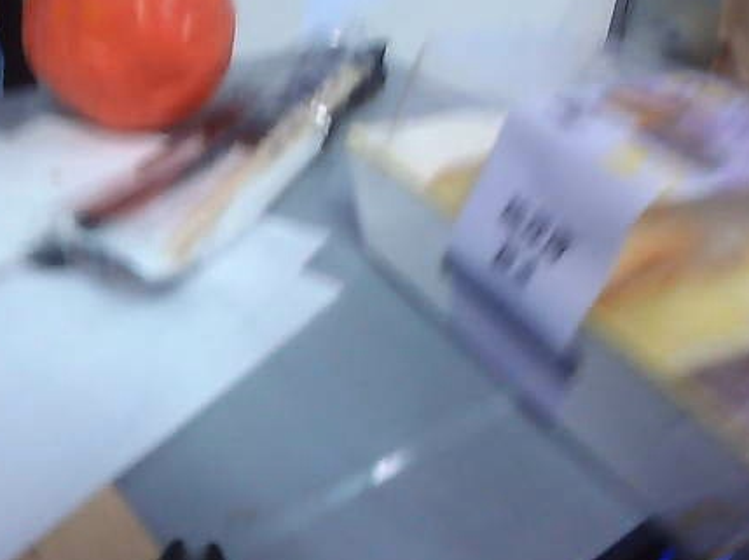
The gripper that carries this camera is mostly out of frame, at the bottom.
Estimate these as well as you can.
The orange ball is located 8 inches from the end effector's fingertips.
